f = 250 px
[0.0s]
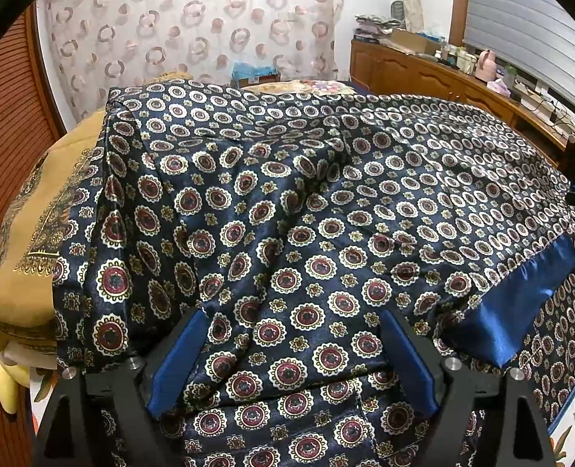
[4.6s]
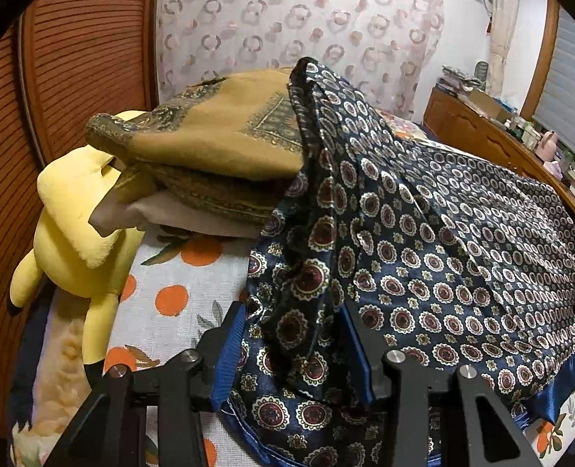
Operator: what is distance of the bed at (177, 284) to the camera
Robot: 13.7 cm
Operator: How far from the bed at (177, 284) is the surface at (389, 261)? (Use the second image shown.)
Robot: 13.0 cm
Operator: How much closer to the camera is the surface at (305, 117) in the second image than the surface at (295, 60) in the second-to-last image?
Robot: 156.1 cm
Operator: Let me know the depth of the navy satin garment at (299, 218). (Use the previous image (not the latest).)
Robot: 15.8 cm
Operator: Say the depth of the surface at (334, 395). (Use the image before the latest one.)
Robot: 9.3 cm
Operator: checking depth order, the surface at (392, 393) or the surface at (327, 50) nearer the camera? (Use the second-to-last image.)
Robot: The surface at (392, 393)
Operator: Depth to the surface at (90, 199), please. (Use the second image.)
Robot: 27.0 cm
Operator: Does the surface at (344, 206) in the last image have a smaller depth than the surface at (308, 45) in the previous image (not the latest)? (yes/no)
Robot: Yes
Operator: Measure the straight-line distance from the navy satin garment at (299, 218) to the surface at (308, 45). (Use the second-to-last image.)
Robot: 216.7 cm
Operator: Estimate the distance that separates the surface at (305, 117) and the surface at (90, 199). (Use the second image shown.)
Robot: 30.6 cm
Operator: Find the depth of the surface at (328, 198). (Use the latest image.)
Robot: 12.5 cm
